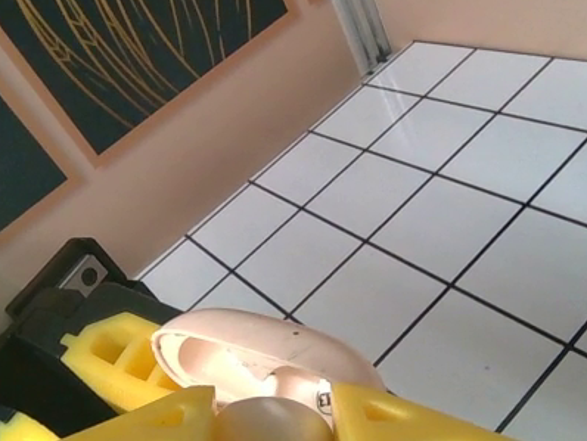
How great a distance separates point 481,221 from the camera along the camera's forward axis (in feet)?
1.67

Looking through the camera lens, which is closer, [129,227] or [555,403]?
[555,403]

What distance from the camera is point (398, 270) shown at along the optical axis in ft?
1.66

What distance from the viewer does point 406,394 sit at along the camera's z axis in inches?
16.62

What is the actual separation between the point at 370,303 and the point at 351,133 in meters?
0.26

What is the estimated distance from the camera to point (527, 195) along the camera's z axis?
0.51 metres

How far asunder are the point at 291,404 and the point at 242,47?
688 millimetres

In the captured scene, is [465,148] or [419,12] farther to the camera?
[419,12]

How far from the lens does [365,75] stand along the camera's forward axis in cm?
84.2

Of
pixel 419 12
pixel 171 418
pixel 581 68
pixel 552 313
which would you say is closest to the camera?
pixel 171 418

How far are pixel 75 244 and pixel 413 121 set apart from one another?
0.52 m

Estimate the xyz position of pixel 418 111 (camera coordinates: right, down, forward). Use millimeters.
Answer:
(140, -124, 665)

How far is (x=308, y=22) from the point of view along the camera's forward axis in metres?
0.78

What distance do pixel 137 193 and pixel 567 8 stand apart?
20.10 inches

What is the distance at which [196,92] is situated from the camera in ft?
2.33

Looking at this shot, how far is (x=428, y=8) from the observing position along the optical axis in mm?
725

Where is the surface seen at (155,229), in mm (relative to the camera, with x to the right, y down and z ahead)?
(-176, 11, 733)

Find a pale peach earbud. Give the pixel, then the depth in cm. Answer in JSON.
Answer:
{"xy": [264, 437], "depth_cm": 8.6}
